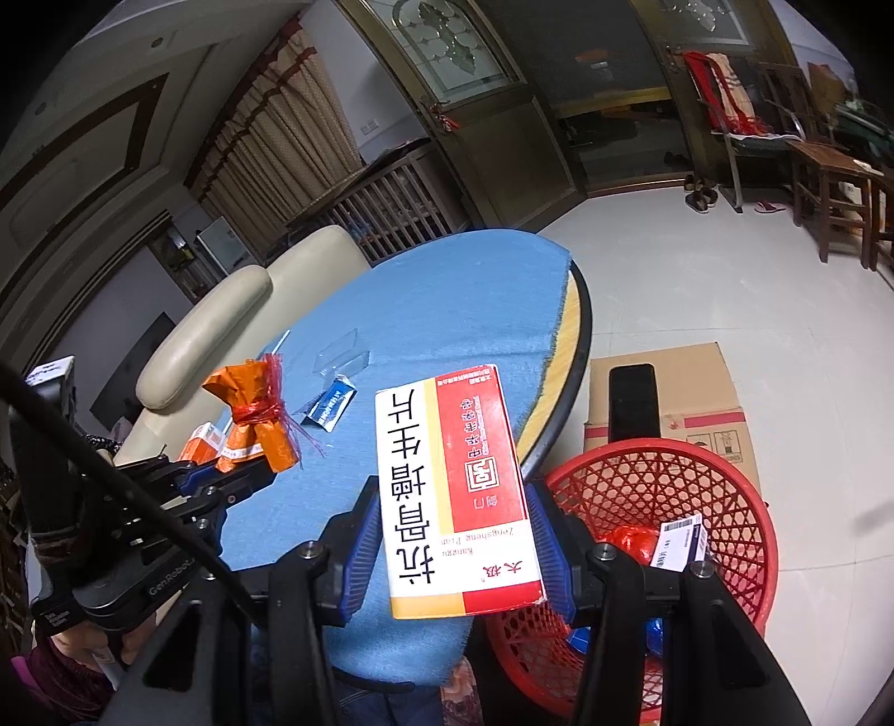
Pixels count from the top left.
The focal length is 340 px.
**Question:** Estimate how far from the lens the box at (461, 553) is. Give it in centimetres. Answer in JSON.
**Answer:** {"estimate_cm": 9.2}

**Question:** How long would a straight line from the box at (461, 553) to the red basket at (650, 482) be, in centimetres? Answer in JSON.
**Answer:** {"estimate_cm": 26.8}

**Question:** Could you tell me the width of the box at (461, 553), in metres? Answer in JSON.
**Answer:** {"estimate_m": 0.044}

